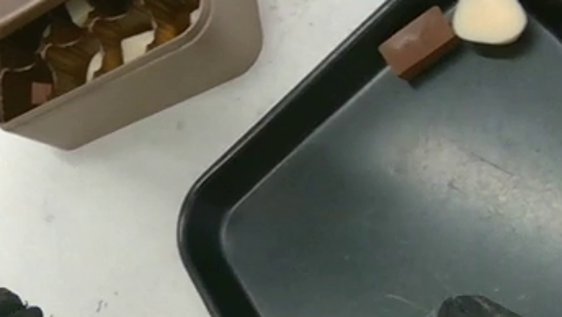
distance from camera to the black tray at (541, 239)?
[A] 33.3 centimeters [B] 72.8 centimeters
A
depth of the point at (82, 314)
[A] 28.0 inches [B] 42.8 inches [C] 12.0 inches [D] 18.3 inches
D
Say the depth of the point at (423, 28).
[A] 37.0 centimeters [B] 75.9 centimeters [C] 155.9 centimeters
A
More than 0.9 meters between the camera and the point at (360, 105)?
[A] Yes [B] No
B
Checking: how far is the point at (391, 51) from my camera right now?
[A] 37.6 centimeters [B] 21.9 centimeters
A
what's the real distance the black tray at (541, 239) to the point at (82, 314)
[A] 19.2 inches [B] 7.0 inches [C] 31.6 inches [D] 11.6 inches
D
